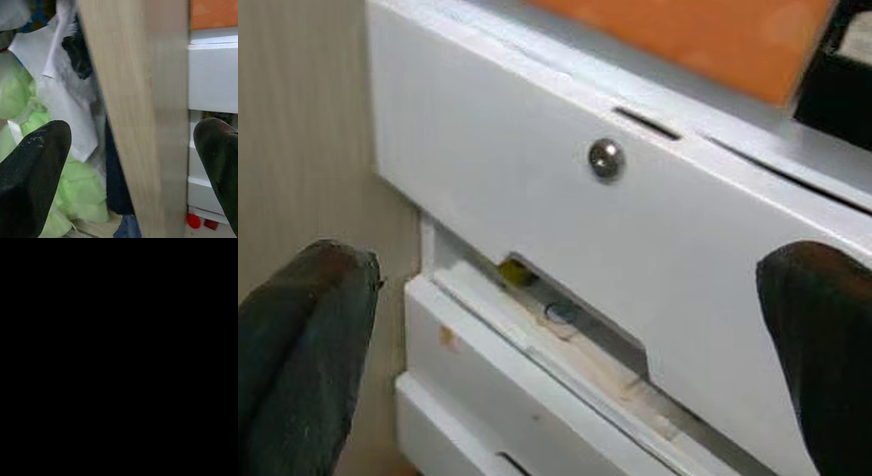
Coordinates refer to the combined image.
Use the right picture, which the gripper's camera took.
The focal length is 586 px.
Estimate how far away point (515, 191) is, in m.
0.34
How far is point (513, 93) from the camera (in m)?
0.30
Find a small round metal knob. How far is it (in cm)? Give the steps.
Pixel: (606, 159)
Edges: (591, 145), (620, 173)
Size in pixels = sqrt((620 - 591)^2 + (173 - 145)^2) = 40 px
Actual size ≈ 1.9 cm
Depth = focal length * actual size / size in pixels = 586 * 1.9 / 40 = 27.8 cm
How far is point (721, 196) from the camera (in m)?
0.24
